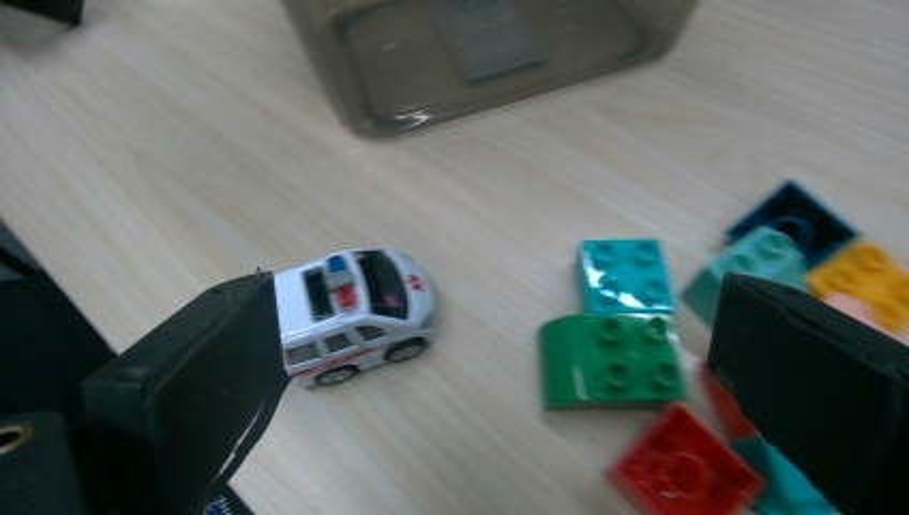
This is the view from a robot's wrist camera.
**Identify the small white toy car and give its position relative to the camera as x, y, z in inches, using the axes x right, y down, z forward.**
-1.4, 0.5, 6.4

